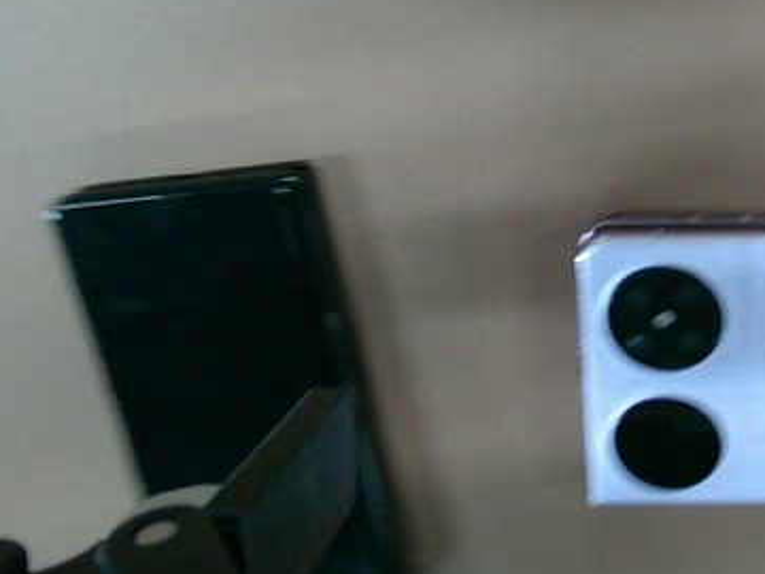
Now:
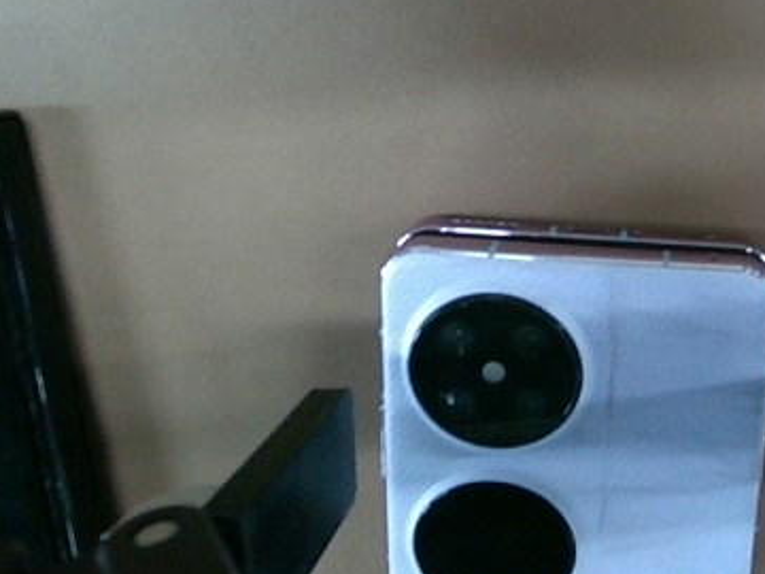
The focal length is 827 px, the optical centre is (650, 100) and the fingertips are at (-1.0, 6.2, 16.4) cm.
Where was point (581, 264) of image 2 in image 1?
[719, 242]
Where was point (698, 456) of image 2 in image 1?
out of view
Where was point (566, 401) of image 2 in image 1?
[714, 336]
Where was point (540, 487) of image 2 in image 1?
[698, 398]
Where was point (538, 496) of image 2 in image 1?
[697, 404]
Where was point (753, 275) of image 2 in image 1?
out of view
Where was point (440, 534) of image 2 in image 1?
[630, 436]
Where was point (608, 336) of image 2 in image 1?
[742, 290]
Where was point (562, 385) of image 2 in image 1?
[711, 326]
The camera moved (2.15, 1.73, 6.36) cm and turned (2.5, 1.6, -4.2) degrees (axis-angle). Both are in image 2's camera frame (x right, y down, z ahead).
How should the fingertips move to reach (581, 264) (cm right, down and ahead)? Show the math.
In image 1: (719, 242)
Lens distortion: small
With the camera's turn undone = (719, 242) rotated by (-2.5, -1.6, 4.2) degrees = (684, 283)
Shift in x = 684 - 581 = 103 px
Pixels from centre = 684 - 650 = 34 px
Depth = (focal length * move right - pixels from centre * move ahead) / shift = (827 * 2.15 - 34 * 6.36) / 103 = (1778.05 - 216.24) / 103 = 1561.81 / 103 = 15.2 cm
Right of the camera = (x - centre x) * depth / focal length = (581 - 650) * 15.2 / 827 = -1.3 cm
Down from the camera = (y - centre y) * depth / focal length = (264 - 100) * 15.2 / 827 = 3.0 cm
Offset = (right, down, depth) - fingertips = (-1.3, 3.0, 15.2) - (-1.0, 6.2, 16.4) = (-0.3, -3.2, -1.2) cm
Is that point where the fingertips would close? no
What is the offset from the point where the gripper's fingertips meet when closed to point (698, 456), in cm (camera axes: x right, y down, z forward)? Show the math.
In image 1: out of view, so can't triangulate
Depth by eye: about 15.7 cm
Right of the camera = (x - centre x) * depth / focal length = (698 - 650) * 15.7 / 827 = 0.9 cm
Down from the camera = (y - centre y) * depth / focal length = (456 - 100) * 15.7 / 827 = 6.8 cm
Offset = (right, down, depth) - fingertips = (0.9, 6.8, 15.7) - (-1.0, 6.2, 16.4) = (1.9, 0.6, -0.7) cm
Is that point where the fingertips would close? yes
